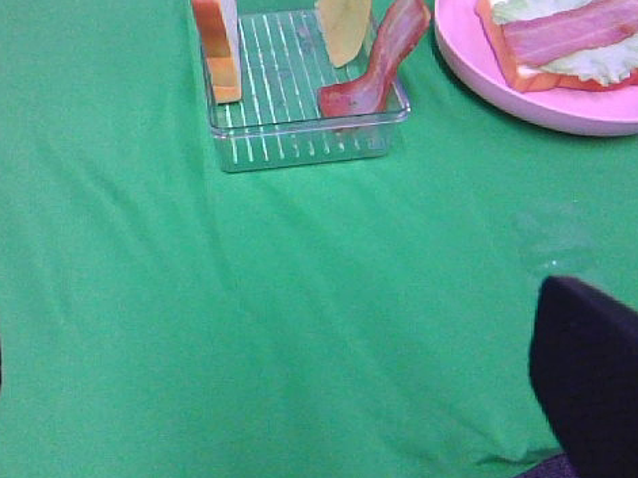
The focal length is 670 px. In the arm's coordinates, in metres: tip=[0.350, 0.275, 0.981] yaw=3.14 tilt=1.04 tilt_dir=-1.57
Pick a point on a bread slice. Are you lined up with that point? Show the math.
Bread slice: pixel (524, 79)
Going straight down, the gripper lands: below the image
Gap right in the image ≈ 0.198 m
Gap up in the image ≈ 0.303 m
Image right, in the arm's axes = (cos(yaw), sin(yaw)) = (cos(3.14), sin(3.14)) = (-1.000, 0.002)
Image up, in the arm's axes = (-sin(yaw), cos(yaw)) = (-0.002, -1.000)
Move = gap right · image right + gap up · image up = 0.198 · (-1.000, 0.002) + 0.303 · (-0.002, -1.000) = (-0.199, -0.303) m
New position = tip + move = (0.350, 0.275) + (-0.199, -0.303) = (0.151, -0.028) m
Distance to move = √((-0.199)² + (-0.303)²) = 0.363 m
Lined up (within 0.02 m)? 0.363 ≥ 0.02, so no
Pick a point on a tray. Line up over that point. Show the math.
Tray: pixel (274, 127)
Going straight down, the gripper lands: below the image
Gap right in the image ≈ 0.011 m
Gap up in the image ≈ 0.233 m
Image right, in the arm's axes = (cos(yaw), sin(yaw)) = (cos(3.14), sin(3.14)) = (-1.000, 0.002)
Image up, in the arm's axes = (-sin(yaw), cos(yaw)) = (-0.002, -1.000)
Move = gap right · image right + gap up · image up = 0.011 · (-1.000, 0.002) + 0.233 · (-0.002, -1.000) = (-0.011, -0.233) m
New position = tip + move = (0.350, 0.275) + (-0.011, -0.233) = (0.339, 0.042) m
Distance to move = √((-0.011)² + (-0.233)²) = 0.233 m
Lined up before the move (within 0.02 m)? 0.233 ≥ 0.02, so no
